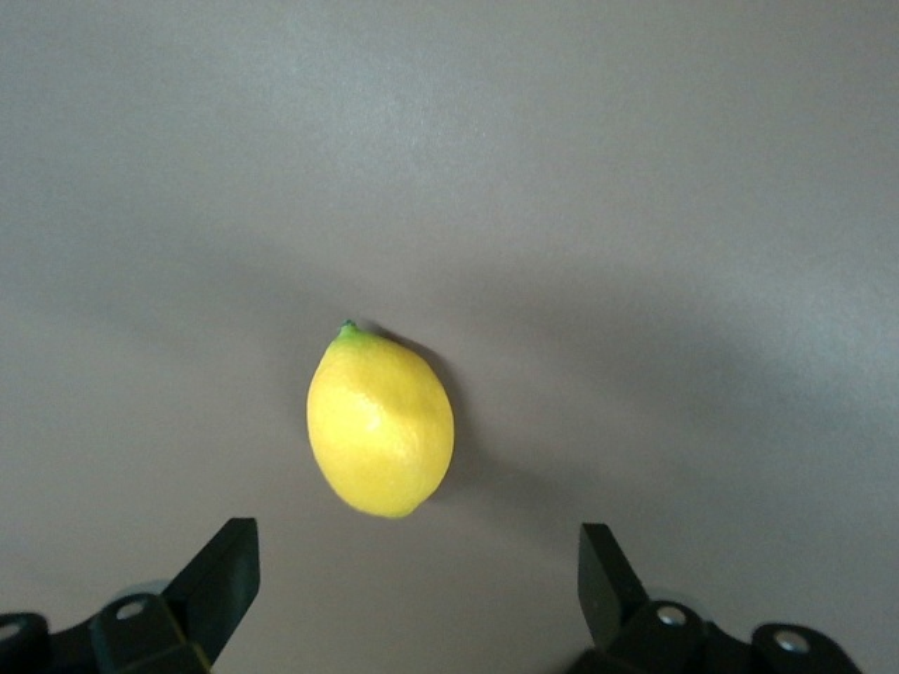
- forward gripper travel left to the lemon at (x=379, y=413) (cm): 7
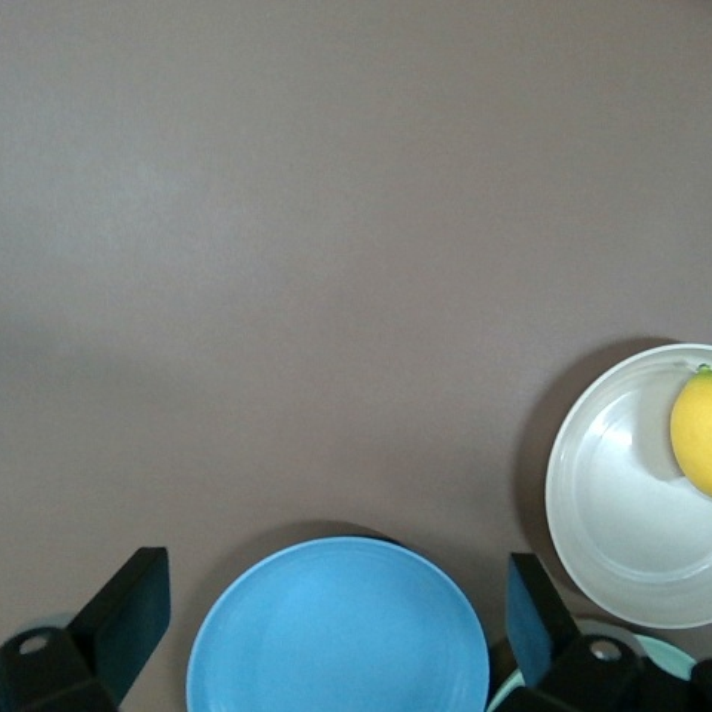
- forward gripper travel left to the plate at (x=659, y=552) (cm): 24
